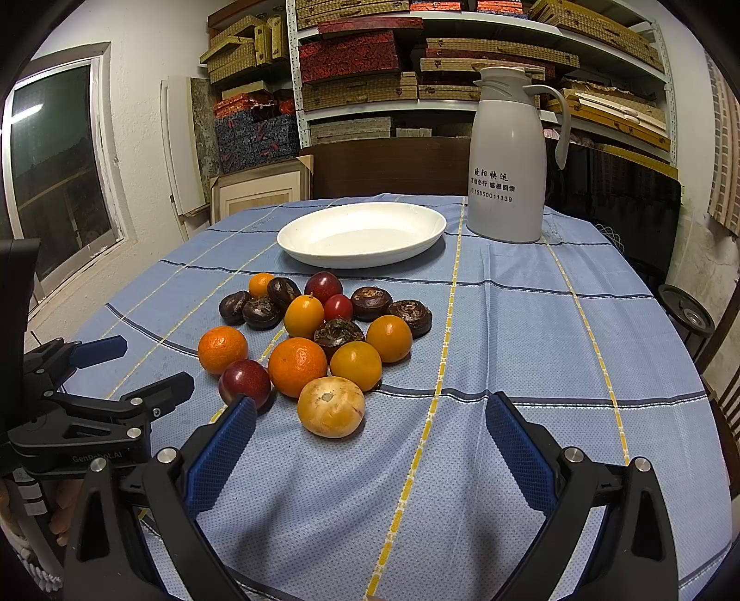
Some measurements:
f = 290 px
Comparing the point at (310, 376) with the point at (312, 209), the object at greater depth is the point at (312, 209).
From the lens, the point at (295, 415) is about 0.192 m away.
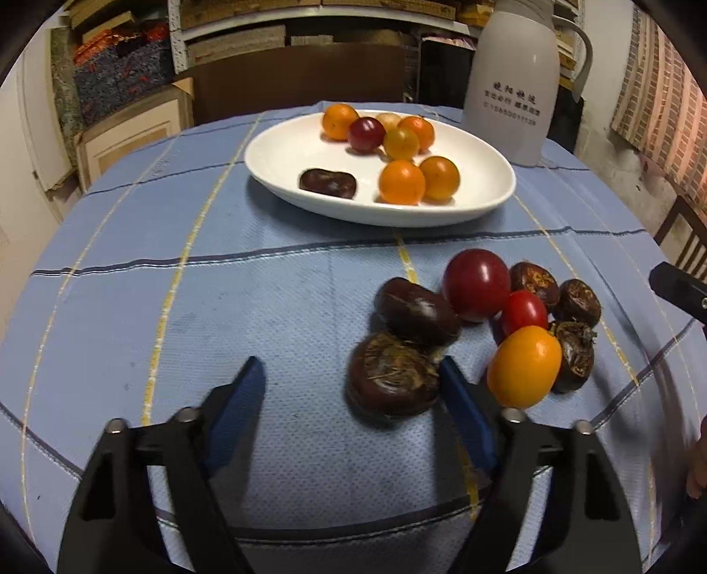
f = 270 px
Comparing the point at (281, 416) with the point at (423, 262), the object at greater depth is the point at (423, 262).
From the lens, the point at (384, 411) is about 0.097 m away.
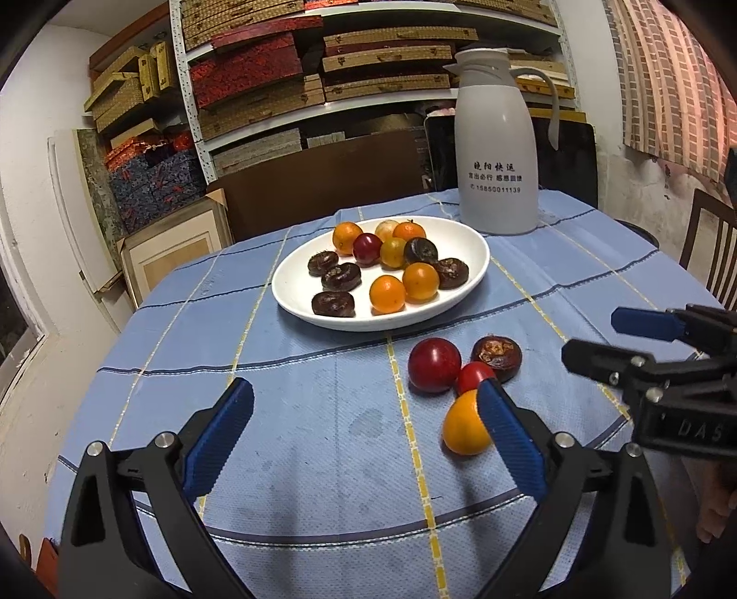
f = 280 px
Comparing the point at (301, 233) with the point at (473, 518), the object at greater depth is the point at (301, 233).
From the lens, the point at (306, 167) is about 1.032 m away.
